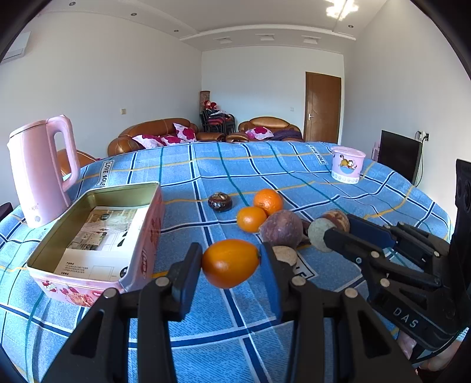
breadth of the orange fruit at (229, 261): 38 millimeters.
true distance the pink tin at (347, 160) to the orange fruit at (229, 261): 431 millimeters.
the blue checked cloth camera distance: 111 millimeters.
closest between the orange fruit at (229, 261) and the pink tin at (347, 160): The orange fruit.
